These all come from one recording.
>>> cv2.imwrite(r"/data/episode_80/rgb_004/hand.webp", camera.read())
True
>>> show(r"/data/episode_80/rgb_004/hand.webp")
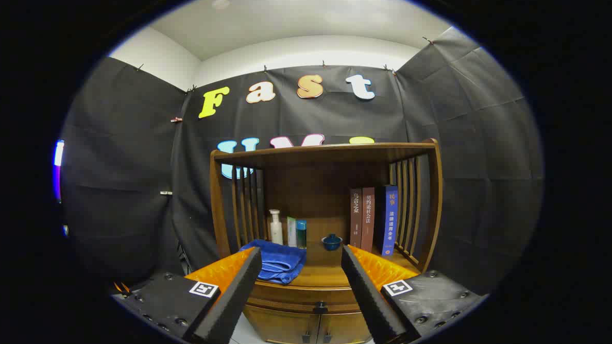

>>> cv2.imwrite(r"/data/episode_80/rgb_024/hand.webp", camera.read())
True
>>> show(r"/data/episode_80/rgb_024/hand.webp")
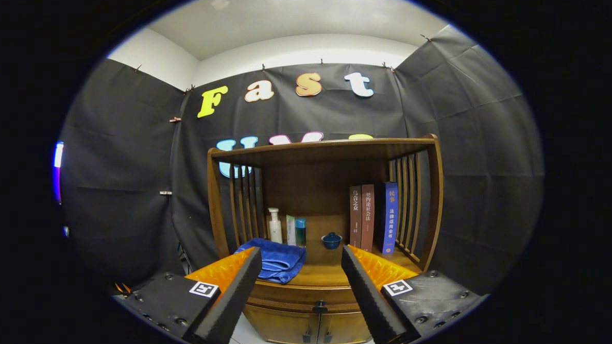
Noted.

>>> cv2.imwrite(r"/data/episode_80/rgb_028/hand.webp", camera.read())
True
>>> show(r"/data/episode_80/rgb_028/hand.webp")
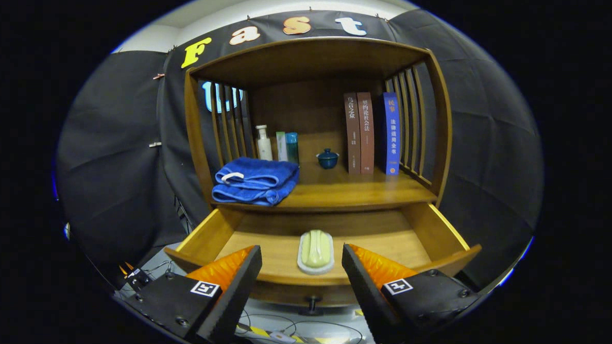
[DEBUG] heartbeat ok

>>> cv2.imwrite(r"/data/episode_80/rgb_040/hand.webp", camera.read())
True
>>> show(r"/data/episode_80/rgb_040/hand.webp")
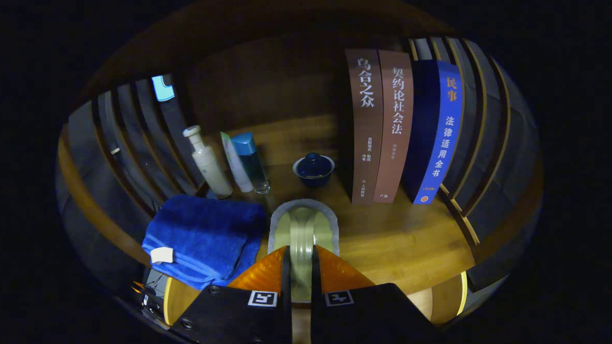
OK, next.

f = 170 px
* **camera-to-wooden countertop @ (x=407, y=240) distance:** 7.6 inches
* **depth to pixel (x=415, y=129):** 8.4 inches
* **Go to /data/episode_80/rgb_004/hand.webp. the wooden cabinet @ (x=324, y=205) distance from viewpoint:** 26.9 inches
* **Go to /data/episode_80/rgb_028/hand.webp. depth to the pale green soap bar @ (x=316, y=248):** 11.9 inches
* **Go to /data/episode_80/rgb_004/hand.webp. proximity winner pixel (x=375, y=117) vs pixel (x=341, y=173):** pixel (x=341, y=173)
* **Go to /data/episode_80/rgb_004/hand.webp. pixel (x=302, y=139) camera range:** 44.9 inches
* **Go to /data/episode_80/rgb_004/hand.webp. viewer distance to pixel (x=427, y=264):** 10.8 inches
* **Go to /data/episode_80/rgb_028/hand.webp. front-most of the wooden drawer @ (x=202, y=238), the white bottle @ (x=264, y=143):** the wooden drawer
